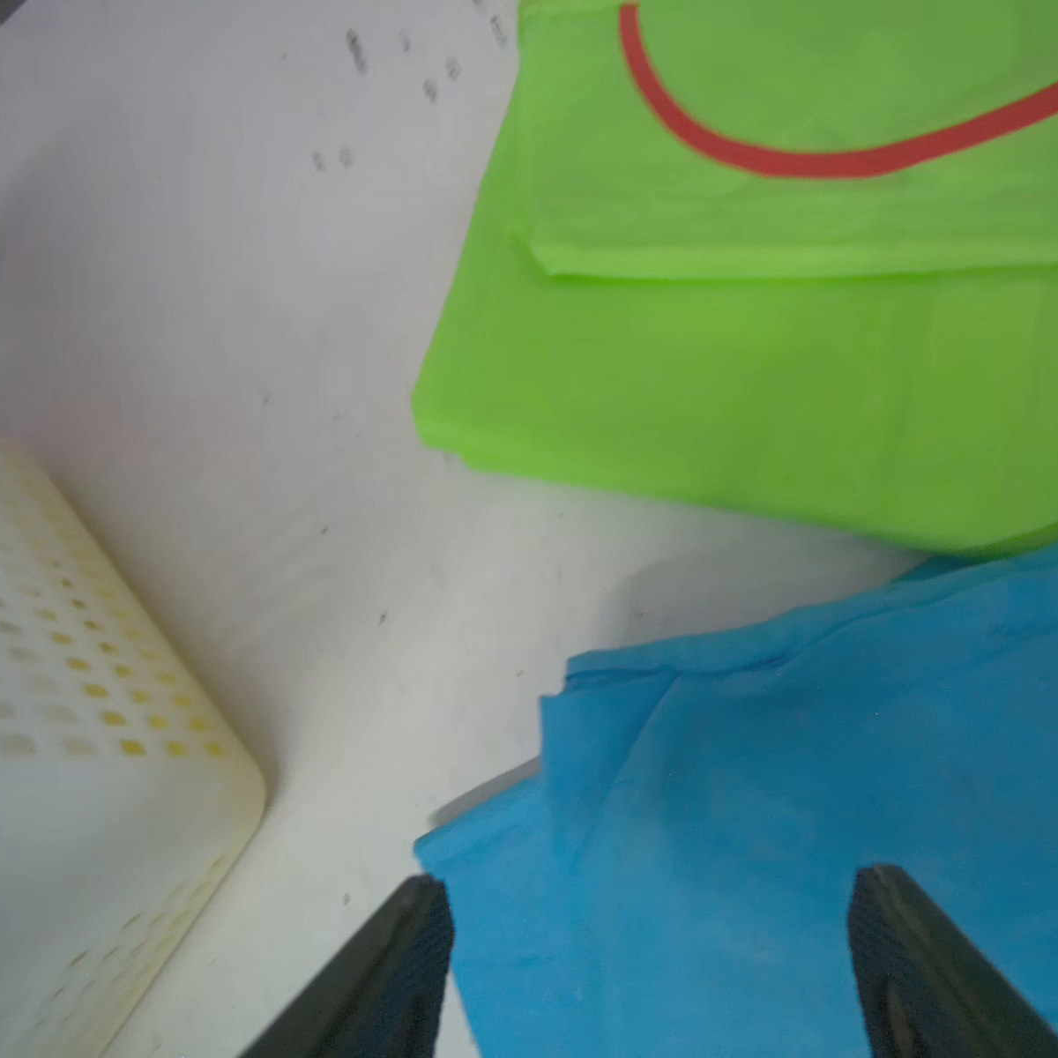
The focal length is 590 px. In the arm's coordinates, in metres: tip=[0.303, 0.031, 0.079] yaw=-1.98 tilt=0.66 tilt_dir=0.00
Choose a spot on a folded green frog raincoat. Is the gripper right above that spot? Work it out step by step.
Folded green frog raincoat: at (914, 368)
Spot straight below the gripper: (673, 796)
Offset right in the image ≈ 0.058 m
Offset up in the image ≈ 0.095 m
Image right, in the arm's axes = (cos(yaw), sin(yaw)) = (cos(-1.98), sin(-1.98)) = (-0.398, -0.917)
Image up, in the arm's axes = (-sin(yaw), cos(yaw)) = (0.917, -0.398)
Move = offset right × image right + offset up × image up = 0.058 × (-0.398, -0.917) + 0.095 × (0.917, -0.398) = (0.064, -0.091) m
Goal = tip + move = (0.303, 0.031) + (0.064, -0.091) = (0.367, -0.060) m
Length of the move = √(0.064² + (-0.091)²) = 0.111 m
Lined up (within 0.02 m)? 0.111 ≥ 0.02, so no
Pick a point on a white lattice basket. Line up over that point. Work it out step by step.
White lattice basket: at (44, 660)
Spot straight below the gripper: (673, 796)
Offset right in the image ≈ -0.164 m
Offset up in the image ≈ 0.029 m
Image right, in the arm's axes = (cos(yaw), sin(yaw)) = (cos(-1.98), sin(-1.98)) = (-0.398, -0.917)
Image up, in the arm's axes = (-sin(yaw), cos(yaw)) = (0.917, -0.398)
Move = offset right × image right + offset up × image up = -0.164 × (-0.398, -0.917) + 0.029 × (0.917, -0.398) = (0.092, 0.139) m
Goal = tip + move = (0.303, 0.031) + (0.092, 0.139) = (0.395, 0.170) m
Length of the move = √(0.092² + 0.139²) = 0.167 m
Lined up before the move (within 0.02 m)? 0.167 ≥ 0.02, so no
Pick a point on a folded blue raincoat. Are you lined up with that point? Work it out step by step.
Folded blue raincoat: at (1006, 779)
Spot straight below the gripper: (673, 796)
Offset right in the image ≈ 0.070 m
Offset up in the image ≈ 0.009 m
Image right, in the arm's axes = (cos(yaw), sin(yaw)) = (cos(-1.98), sin(-1.98)) = (-0.398, -0.917)
Image up, in the arm's axes = (-sin(yaw), cos(yaw)) = (0.917, -0.398)
Move = offset right × image right + offset up × image up = 0.070 × (-0.398, -0.917) + 0.009 × (0.917, -0.398) = (-0.020, -0.068) m
Goal = tip + move = (0.303, 0.031) + (-0.020, -0.068) = (0.283, -0.037) m
Length of the move = √((-0.020)² + (-0.068)²) = 0.071 m
Lined up (within 0.02 m)? 0.071 ≥ 0.02, so no
